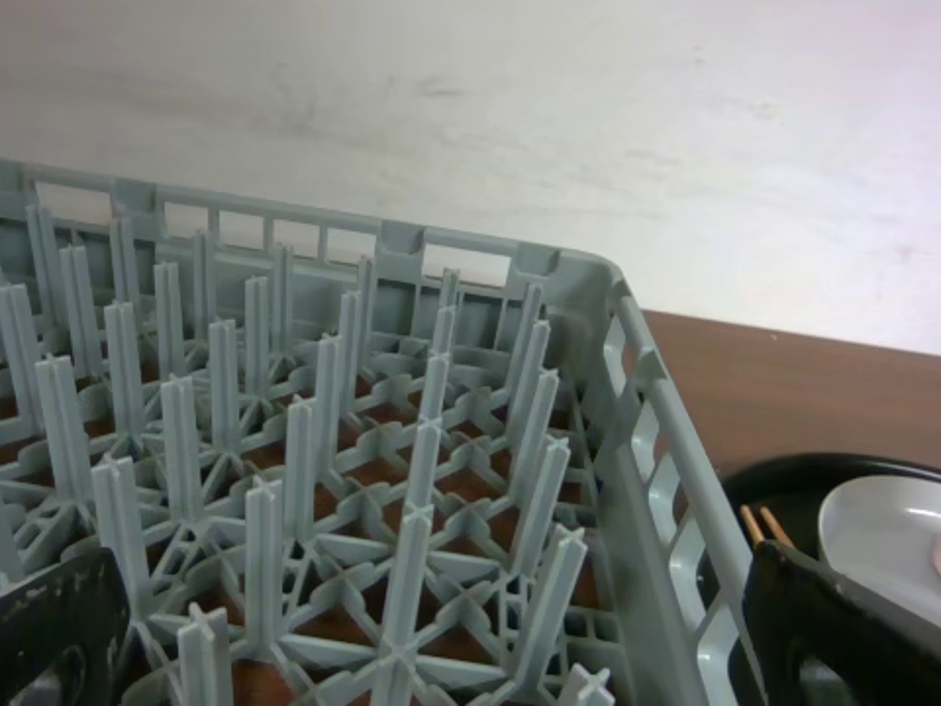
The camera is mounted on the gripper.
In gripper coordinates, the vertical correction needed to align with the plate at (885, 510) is 7.1 inches down.
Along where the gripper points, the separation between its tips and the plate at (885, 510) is 9.1 inches.
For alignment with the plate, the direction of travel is right.
